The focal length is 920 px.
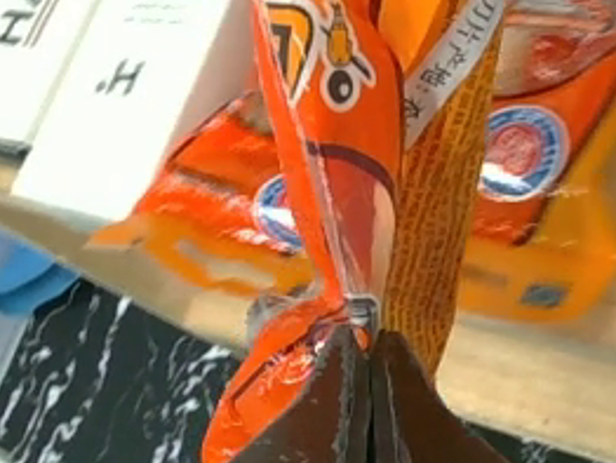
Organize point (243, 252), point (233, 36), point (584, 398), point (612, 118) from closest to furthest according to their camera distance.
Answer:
point (612, 118), point (243, 252), point (233, 36), point (584, 398)

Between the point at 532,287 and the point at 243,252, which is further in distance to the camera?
the point at 243,252

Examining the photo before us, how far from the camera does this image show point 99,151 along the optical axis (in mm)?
288

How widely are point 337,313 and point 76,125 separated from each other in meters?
0.186

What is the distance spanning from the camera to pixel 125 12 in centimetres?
30.8

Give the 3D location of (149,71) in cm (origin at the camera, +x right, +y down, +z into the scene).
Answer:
(-4.9, -5.0, 29.1)

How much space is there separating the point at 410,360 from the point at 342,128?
0.110 feet

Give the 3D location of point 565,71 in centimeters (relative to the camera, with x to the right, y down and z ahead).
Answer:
(6.4, -4.0, 22.3)

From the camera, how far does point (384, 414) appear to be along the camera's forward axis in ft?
0.340

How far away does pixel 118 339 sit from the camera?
87.7 cm

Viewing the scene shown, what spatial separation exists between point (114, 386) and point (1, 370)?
0.481ft

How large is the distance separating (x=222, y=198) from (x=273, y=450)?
173mm

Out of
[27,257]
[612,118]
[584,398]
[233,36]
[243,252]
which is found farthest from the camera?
[27,257]

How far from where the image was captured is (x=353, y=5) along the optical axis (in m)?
0.130

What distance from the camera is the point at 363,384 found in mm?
115

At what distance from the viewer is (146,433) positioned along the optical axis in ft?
2.679

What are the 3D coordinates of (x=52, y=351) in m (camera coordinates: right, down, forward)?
(-0.244, 0.115, 0.909)

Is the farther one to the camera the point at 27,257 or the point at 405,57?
the point at 27,257

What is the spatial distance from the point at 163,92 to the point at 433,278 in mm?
159

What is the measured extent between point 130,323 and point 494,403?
0.497 meters

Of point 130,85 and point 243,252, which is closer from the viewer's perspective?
point 243,252

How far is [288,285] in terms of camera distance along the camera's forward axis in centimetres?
25.5

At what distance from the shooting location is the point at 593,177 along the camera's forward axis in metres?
0.218
